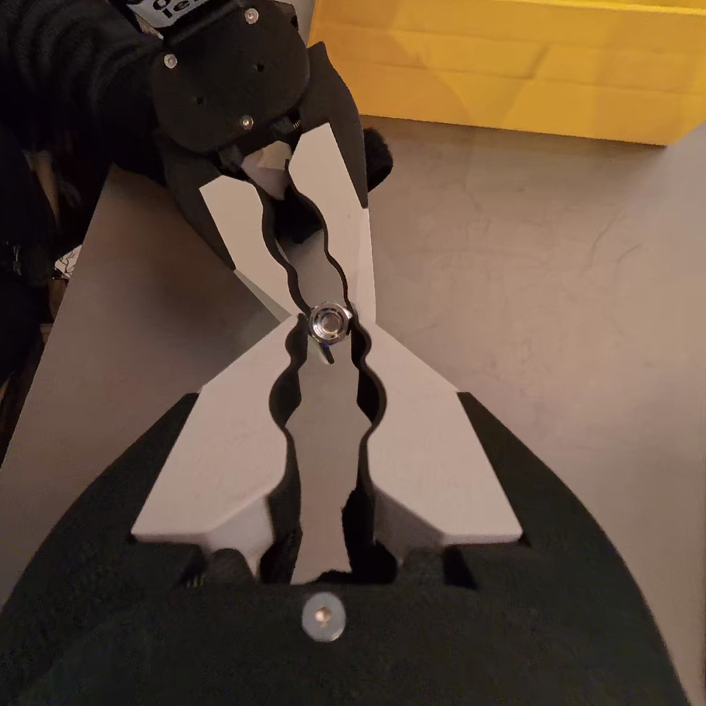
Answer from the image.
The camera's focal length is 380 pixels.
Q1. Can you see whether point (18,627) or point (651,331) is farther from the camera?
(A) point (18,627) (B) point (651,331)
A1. B

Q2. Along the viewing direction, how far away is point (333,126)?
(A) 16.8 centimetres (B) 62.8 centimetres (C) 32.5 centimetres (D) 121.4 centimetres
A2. A

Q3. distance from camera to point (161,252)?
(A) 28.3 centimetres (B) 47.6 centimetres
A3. A

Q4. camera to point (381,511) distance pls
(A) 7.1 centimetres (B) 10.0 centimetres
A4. A

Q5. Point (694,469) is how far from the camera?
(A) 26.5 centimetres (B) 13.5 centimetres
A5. A

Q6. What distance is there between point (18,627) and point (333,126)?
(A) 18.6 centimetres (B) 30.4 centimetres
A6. A

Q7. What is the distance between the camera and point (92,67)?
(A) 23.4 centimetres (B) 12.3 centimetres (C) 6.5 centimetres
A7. A

